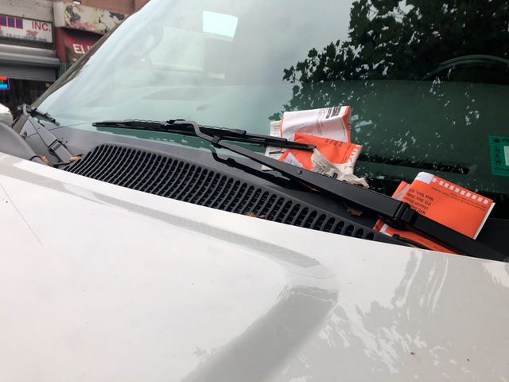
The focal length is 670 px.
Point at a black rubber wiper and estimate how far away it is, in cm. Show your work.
Pixel: (345, 192)
Edges: (97, 122), (504, 256)
Span in the image = sqrt((504 - 97)^2 + (256 - 122)^2) = 428 px
Physical span: about 81.2 cm
Depth = focal length * physical span / span in the image = 670 * 81.2 / 428 = 127.1 cm
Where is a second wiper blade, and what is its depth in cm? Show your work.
Pixel: (207, 130)
Edges: (94, 122), (313, 146)
Span in the image = sqrt((313 - 94)^2 + (146 - 122)^2) = 220 px
Physical span: about 49.6 cm
Depth = focal length * physical span / span in the image = 670 * 49.6 / 220 = 151.1 cm
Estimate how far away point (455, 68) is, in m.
1.415
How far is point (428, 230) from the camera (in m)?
1.218
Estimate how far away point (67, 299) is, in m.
1.046
